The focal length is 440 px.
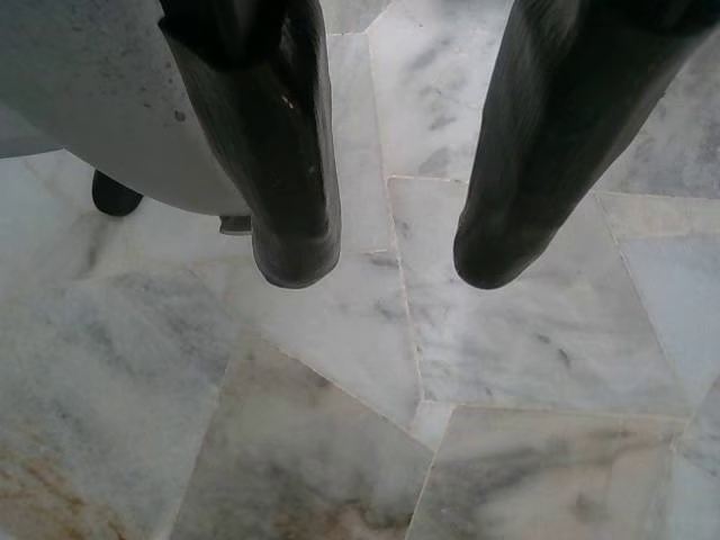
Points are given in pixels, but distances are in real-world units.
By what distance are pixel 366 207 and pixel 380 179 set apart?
0.044 m

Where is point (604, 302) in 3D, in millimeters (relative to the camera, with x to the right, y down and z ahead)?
(349, 37, 632)

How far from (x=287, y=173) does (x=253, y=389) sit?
0.598m

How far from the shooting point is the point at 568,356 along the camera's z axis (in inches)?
24.80

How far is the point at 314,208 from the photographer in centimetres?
7.1

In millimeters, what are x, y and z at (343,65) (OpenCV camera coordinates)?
(-26, -296, 619)

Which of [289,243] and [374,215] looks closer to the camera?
[289,243]

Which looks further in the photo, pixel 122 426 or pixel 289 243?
pixel 122 426

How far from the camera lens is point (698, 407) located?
0.636 metres

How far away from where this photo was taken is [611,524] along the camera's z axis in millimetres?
631

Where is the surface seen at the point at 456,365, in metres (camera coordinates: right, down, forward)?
(0.133, 0.125, 0.624)

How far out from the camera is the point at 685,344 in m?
0.636

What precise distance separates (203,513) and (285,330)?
0.925ft

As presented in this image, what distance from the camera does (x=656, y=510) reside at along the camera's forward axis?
633 mm

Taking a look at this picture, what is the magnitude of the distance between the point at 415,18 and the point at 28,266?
0.645 metres

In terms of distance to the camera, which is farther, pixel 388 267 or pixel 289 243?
pixel 388 267

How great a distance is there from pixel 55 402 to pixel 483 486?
0.612 meters

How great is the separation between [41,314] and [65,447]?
189 mm

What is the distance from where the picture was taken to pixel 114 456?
0.616 metres

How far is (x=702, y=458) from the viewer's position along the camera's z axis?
25.02 inches

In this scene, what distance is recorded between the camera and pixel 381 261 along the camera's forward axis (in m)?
0.621
